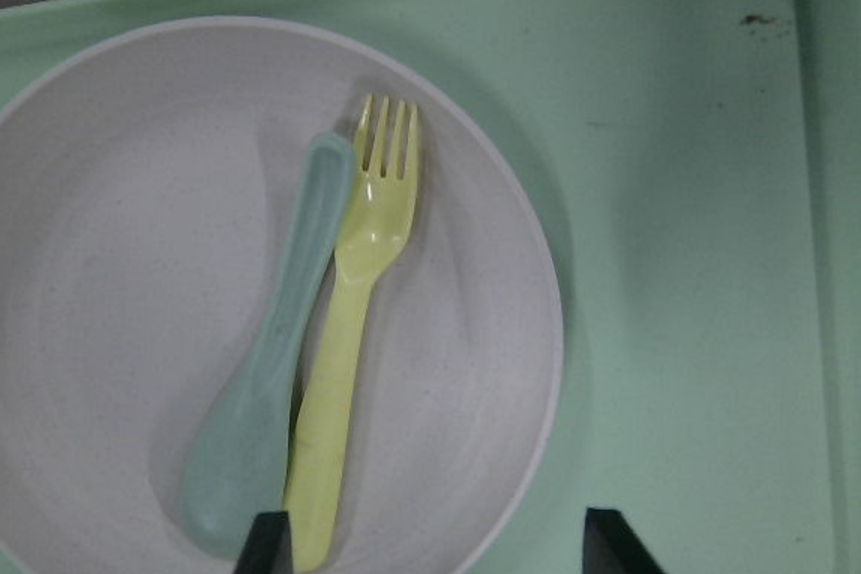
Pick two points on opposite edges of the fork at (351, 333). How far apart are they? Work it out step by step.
True size ≈ 15.9 cm
Opposite edges: (303, 572), (398, 102)
Apparent size = √((398 - 303)² + (572 - 102)²) = 480 px
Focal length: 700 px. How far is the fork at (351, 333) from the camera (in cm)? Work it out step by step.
Distance from the camera = focal length × true size / apparent size = 700 × 15.9 / 480 = 23.2 cm
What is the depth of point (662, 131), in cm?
23.2
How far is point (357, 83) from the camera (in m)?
0.211
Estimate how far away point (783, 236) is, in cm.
23.7
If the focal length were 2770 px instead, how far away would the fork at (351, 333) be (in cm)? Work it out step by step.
Distance from the camera = focal length × true size / apparent size = 2770 × 15.9 / 480 = 91.8 cm
